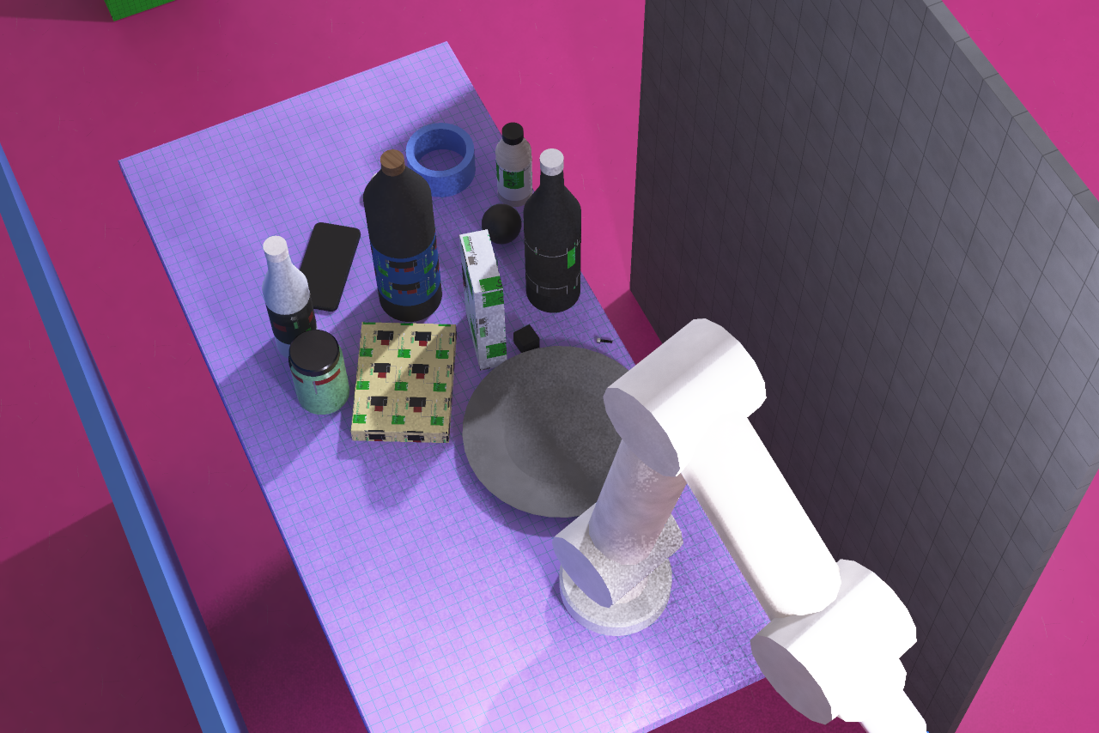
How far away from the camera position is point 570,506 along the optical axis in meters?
2.330

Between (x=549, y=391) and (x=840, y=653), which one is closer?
(x=840, y=653)

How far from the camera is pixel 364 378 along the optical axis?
7.928 feet

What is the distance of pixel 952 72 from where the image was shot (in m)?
2.060

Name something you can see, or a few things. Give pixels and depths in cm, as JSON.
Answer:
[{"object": "bottle", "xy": [513, 166], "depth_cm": 251.3}]

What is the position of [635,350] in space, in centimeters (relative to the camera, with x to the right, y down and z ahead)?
(17.0, -3.1, 356.1)

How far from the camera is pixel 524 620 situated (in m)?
2.266

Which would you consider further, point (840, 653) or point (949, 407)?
point (949, 407)

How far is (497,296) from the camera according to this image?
2.307 m

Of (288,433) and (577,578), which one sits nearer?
(577,578)

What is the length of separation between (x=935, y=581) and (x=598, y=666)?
27.60 inches

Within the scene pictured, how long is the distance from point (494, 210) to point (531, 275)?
13.5 centimetres

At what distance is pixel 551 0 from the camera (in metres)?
4.035

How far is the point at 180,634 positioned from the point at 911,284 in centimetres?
112.0

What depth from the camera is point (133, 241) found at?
12.159 ft

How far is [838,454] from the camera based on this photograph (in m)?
2.882

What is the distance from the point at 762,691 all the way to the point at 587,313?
3.299ft

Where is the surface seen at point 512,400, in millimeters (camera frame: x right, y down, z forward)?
(-50, 46, 2422)
